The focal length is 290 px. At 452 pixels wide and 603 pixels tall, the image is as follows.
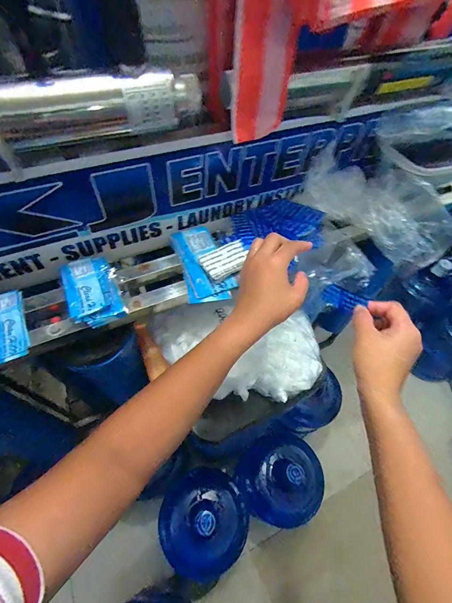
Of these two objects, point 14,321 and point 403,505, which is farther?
point 14,321

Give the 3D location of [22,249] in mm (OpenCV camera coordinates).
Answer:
(-276, -70, 388)

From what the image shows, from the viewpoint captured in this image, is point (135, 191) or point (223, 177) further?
point (223, 177)

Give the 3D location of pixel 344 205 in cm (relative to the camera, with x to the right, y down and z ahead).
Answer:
(21.6, -17.5, 52.2)

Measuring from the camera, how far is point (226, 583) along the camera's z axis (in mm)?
979

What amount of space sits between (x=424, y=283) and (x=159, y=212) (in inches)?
53.36

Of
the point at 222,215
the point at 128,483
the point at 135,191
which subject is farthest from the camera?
the point at 222,215

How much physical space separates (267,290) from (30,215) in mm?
310

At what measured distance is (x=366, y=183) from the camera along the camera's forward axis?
0.51 meters

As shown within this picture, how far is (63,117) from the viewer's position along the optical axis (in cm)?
28.1

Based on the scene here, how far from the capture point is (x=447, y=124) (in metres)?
0.54

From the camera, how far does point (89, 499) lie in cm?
25.9

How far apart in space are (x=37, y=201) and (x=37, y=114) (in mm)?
109

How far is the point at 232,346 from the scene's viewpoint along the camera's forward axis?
0.33m

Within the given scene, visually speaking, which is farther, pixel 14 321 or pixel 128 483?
pixel 14 321

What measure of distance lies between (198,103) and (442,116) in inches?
18.59

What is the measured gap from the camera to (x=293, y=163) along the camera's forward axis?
0.48 m

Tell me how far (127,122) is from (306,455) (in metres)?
0.98

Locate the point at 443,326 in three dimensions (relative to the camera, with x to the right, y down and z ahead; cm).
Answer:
(99.3, 11.4, 131.2)

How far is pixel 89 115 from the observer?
29.1 cm

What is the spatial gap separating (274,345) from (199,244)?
0.825 feet

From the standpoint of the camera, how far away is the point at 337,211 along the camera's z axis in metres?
0.53

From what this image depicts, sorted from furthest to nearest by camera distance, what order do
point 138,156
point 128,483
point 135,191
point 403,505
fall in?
point 135,191 → point 138,156 → point 128,483 → point 403,505
